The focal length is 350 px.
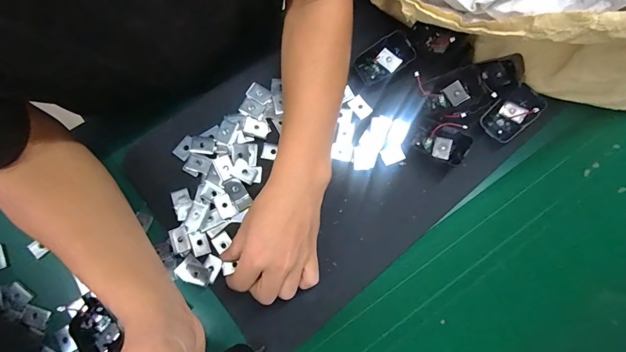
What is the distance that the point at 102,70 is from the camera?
299 mm

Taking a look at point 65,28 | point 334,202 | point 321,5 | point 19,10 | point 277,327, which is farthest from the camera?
point 334,202

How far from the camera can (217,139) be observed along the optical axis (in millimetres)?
400

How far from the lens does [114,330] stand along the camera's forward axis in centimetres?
35.7

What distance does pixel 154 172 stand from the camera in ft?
1.358

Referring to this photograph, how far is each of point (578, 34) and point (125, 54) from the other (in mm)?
396

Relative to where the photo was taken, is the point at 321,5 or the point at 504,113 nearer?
the point at 321,5

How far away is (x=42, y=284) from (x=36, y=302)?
0.062ft

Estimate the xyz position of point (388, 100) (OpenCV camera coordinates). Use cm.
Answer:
(9.4, -9.6, 43.5)

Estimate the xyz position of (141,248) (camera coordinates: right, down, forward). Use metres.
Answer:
(-0.159, 0.067, 0.321)

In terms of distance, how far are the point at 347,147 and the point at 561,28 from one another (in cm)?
23.3

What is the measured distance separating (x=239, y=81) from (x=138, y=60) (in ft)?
0.482

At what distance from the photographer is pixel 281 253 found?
1.066 feet

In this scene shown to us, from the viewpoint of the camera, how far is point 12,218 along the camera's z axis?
310mm

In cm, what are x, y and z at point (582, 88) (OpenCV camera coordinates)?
(30.8, -10.0, 39.4)

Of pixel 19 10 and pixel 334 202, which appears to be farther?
pixel 334 202

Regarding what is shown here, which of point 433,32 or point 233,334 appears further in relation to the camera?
point 433,32

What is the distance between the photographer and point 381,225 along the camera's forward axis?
0.408 m

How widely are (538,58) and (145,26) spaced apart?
0.412 meters

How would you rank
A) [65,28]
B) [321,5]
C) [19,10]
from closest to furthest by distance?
[19,10] → [65,28] → [321,5]

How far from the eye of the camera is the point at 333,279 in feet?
1.291

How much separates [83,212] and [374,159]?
308mm

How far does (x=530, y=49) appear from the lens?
1.304 ft
